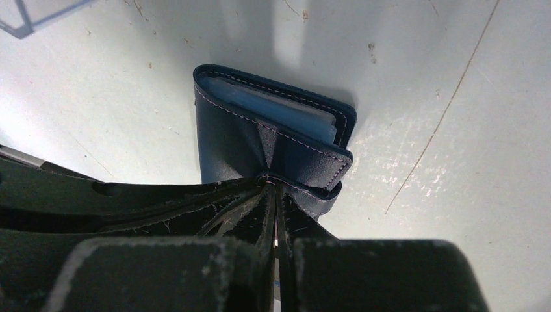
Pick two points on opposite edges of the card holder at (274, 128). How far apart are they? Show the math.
Physical span ≈ 7.6 cm
Edges: (197, 119), (351, 166)
Span in the image = sqrt((351 - 197)^2 + (166 - 119)^2) = 161 px
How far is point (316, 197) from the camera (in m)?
0.137
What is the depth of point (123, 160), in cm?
23.0
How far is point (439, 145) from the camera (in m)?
0.110
